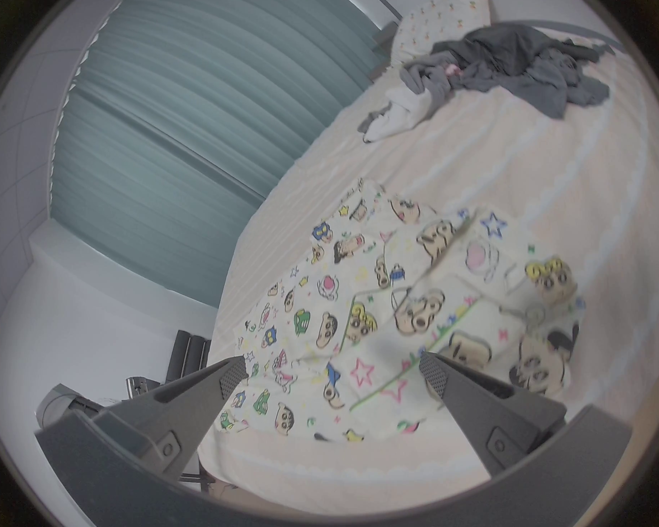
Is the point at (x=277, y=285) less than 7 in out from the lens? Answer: No
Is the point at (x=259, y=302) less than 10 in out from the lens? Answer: No
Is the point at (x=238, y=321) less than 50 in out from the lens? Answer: Yes
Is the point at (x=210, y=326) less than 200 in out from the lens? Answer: Yes
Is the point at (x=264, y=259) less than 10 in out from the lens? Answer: No
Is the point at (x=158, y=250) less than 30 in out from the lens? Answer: No
